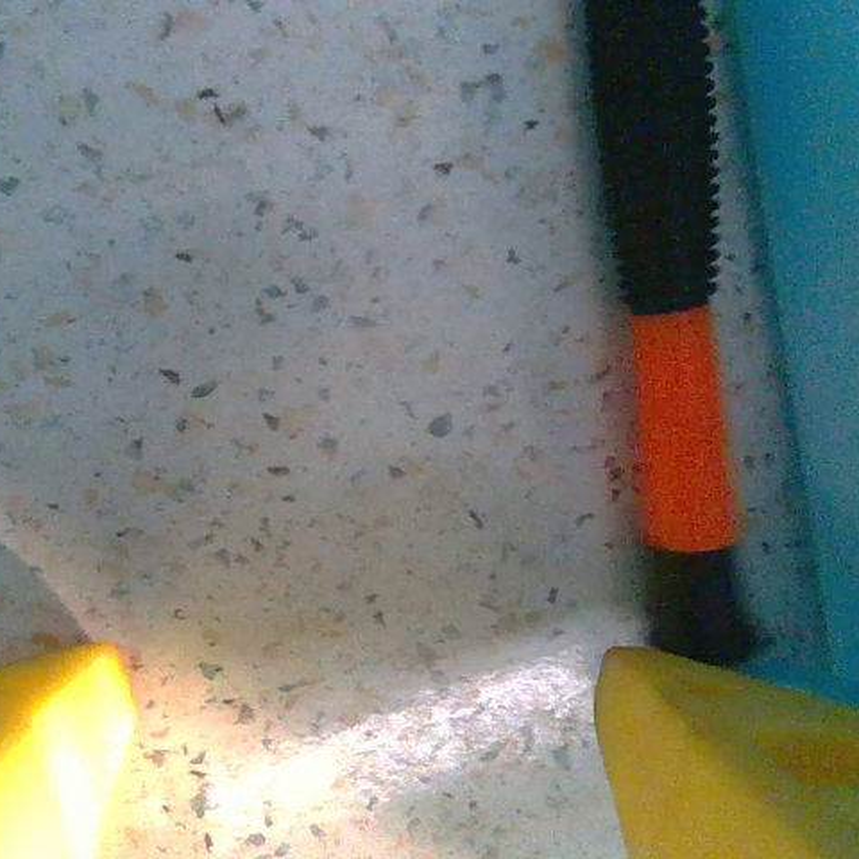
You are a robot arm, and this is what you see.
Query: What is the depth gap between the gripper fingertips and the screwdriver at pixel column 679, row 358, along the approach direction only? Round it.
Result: 2 centimetres
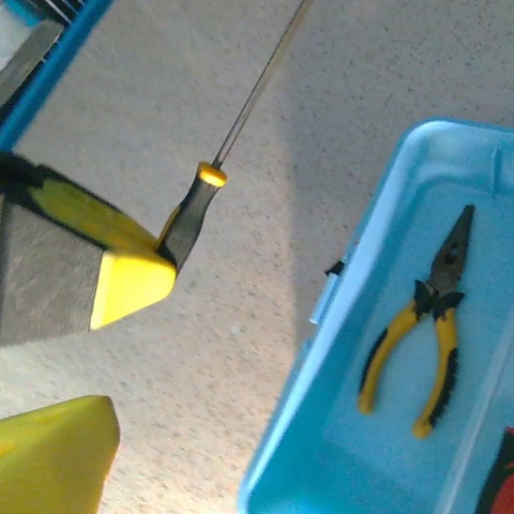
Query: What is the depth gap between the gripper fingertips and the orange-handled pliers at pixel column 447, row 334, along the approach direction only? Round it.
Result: 15 centimetres
